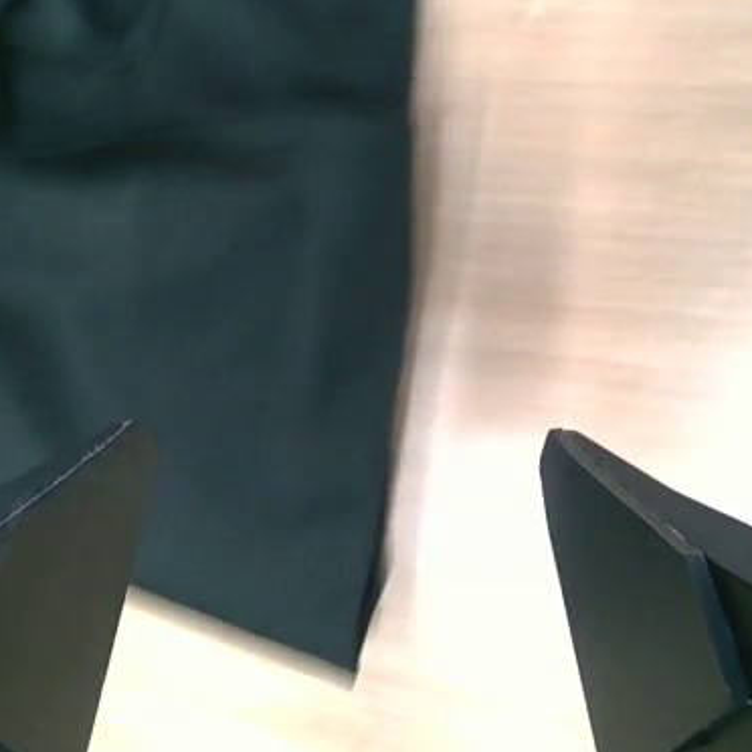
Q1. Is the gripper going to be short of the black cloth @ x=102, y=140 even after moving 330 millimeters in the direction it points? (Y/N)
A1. N

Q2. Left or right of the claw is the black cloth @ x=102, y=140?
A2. left

